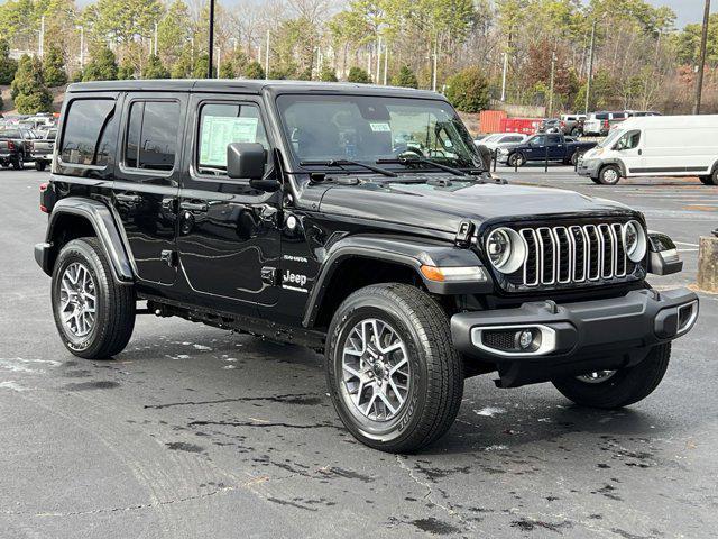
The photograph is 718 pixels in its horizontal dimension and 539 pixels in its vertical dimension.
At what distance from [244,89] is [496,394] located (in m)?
2.55

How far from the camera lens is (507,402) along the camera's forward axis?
6770mm

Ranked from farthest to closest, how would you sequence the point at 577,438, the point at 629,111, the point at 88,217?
the point at 629,111
the point at 88,217
the point at 577,438

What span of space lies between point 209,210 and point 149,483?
7.10 ft

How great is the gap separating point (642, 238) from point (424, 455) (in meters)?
1.79

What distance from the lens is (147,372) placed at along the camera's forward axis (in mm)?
7430

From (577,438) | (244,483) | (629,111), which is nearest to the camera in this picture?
(244,483)

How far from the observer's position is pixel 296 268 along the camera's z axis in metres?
6.16

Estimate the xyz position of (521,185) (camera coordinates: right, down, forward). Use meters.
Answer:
(1.00, -0.52, 6.57)

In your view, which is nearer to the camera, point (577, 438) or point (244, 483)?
point (244, 483)

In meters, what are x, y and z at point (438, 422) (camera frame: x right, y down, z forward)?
(0.39, 0.76, 5.30)

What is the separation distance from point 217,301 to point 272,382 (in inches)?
30.2

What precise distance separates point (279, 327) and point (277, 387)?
2.49ft

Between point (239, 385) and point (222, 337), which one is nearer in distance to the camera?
point (239, 385)

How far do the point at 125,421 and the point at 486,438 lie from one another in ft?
6.79

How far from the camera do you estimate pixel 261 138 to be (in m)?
6.47

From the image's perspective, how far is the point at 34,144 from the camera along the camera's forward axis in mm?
37562

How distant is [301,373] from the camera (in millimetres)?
7461

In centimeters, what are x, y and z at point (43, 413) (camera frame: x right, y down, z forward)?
(-186, 85, 627)

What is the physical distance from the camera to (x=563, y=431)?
20.2ft

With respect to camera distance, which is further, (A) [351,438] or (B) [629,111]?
(B) [629,111]

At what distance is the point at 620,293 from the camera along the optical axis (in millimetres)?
5902

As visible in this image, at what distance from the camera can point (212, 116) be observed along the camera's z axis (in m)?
6.86
